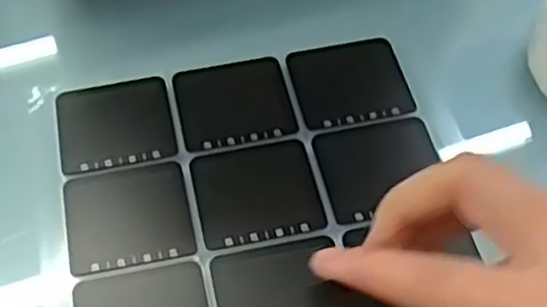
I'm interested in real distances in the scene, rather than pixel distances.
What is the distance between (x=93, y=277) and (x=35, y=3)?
199mm

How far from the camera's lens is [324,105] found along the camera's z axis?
1.191ft

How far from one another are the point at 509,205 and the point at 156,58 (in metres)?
0.317

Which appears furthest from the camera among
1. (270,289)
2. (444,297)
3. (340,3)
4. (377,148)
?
(340,3)

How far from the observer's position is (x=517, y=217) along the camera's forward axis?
0.729ft

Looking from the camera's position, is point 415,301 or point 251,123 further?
point 251,123

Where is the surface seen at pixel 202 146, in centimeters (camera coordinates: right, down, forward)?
(-3.4, -0.4, 35.0)

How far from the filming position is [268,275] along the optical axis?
31.2cm

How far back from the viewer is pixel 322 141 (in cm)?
35.3

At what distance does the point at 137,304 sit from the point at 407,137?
0.148 m

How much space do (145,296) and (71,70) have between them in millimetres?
207

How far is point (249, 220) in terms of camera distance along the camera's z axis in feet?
1.073

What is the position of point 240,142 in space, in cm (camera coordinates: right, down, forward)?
(-1.6, -0.5, 35.1)

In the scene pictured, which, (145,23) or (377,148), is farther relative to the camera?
(145,23)

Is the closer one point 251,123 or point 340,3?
point 251,123

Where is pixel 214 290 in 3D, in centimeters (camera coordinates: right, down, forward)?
(-2.5, 5.8, 30.9)

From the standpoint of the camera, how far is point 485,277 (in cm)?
21.7

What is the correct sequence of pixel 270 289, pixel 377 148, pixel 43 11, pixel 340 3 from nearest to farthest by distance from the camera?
1. pixel 270 289
2. pixel 377 148
3. pixel 43 11
4. pixel 340 3

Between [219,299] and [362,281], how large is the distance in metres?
0.089

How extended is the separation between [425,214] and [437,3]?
11.85 inches

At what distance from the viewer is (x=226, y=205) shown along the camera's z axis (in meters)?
0.331

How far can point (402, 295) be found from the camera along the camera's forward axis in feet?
0.747

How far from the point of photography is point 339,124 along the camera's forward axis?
0.358 m
